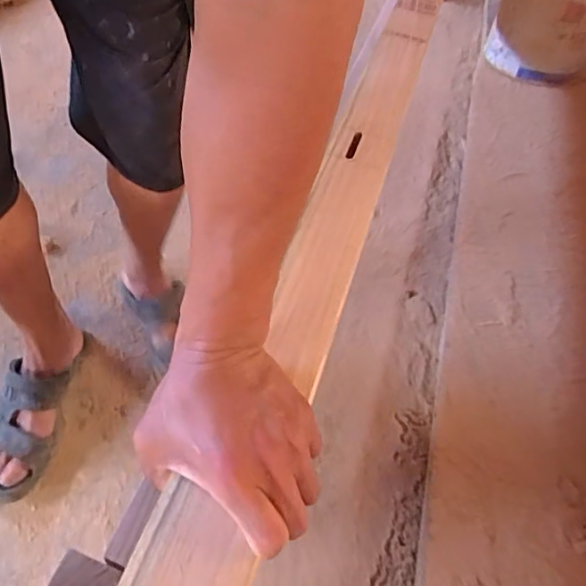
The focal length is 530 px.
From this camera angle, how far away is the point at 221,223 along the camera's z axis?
30.5 cm

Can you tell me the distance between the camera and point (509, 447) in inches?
32.36

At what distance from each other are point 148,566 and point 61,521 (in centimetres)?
52.2

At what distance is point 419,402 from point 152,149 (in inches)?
23.44

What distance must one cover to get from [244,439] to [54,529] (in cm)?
56.4

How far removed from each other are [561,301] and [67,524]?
888 mm

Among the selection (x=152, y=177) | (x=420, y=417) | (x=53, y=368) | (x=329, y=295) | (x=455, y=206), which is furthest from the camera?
(x=455, y=206)

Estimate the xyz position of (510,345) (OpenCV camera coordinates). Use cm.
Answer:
(36.3, 7.7, 93.1)

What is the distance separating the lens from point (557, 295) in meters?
1.023

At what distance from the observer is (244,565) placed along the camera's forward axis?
344mm

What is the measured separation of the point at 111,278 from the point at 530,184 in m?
0.995

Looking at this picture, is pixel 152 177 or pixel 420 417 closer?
pixel 152 177

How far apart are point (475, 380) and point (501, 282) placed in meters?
0.235

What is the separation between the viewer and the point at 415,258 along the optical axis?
44.64 inches

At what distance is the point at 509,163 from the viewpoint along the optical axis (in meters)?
1.323

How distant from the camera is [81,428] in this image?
0.854 meters

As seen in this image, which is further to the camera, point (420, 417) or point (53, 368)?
point (420, 417)

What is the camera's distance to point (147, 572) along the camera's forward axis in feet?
1.096

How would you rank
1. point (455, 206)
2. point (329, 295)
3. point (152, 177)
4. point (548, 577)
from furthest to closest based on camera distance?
point (455, 206) → point (548, 577) → point (152, 177) → point (329, 295)

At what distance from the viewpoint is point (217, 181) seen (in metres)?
0.291

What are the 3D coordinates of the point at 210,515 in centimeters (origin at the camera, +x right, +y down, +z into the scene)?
(-5.2, 13.2, 35.5)

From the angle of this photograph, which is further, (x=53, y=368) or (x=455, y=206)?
(x=455, y=206)

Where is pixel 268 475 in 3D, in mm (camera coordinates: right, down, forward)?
(-16, 107, 348)
